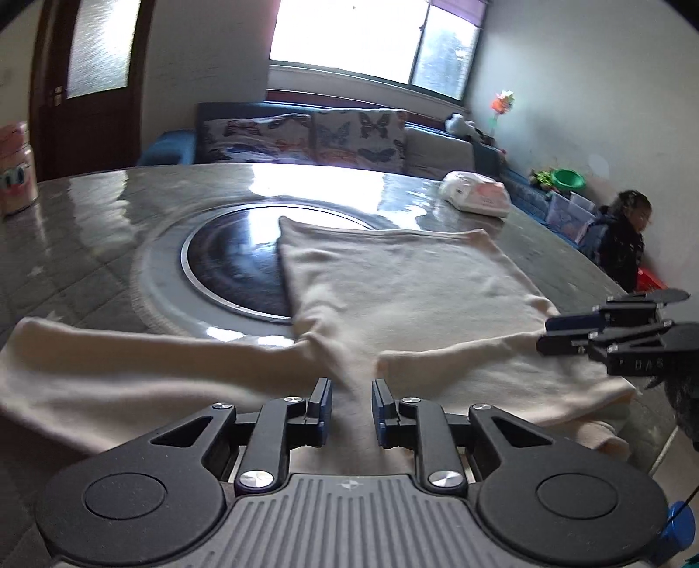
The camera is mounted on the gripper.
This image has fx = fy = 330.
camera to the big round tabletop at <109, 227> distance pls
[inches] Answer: Roughly 11.5 inches.
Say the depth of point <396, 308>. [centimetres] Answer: Its depth is about 26.9 centimetres.
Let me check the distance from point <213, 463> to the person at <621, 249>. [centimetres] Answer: Straight line: 167.7 centimetres.
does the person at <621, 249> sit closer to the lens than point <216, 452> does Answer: No.
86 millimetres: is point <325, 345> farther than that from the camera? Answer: Yes.
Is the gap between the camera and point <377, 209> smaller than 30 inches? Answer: Yes.
